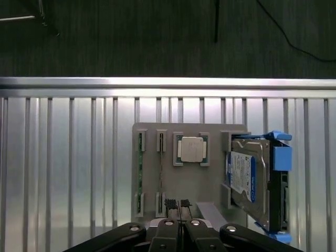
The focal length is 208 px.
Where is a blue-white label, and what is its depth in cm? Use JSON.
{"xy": [244, 176], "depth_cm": 28.9}
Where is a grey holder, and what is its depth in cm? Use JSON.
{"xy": [210, 131], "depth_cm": 37.6}
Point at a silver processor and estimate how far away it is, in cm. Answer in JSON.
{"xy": [191, 149], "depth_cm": 36.0}
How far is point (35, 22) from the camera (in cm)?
123.1
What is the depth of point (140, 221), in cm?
36.4
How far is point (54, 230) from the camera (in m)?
0.366
